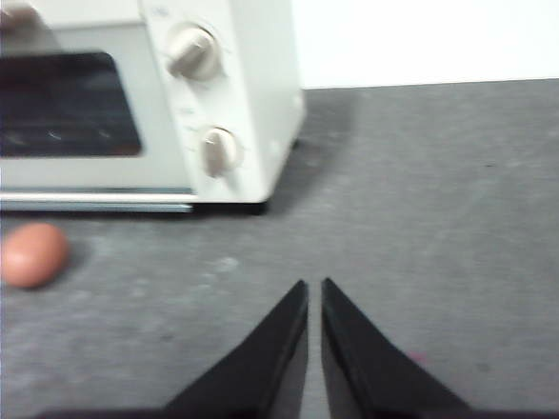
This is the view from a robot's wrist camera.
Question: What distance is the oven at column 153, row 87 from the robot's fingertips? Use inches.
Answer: I'd put it at 10.2 in.

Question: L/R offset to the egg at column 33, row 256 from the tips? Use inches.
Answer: About 8.2 in left, I think.

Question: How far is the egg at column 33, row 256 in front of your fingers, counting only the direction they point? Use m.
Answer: Approx. 0.179 m.

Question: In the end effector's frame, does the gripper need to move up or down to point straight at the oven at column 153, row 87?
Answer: Move up.

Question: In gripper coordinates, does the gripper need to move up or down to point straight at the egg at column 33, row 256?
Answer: Move down.

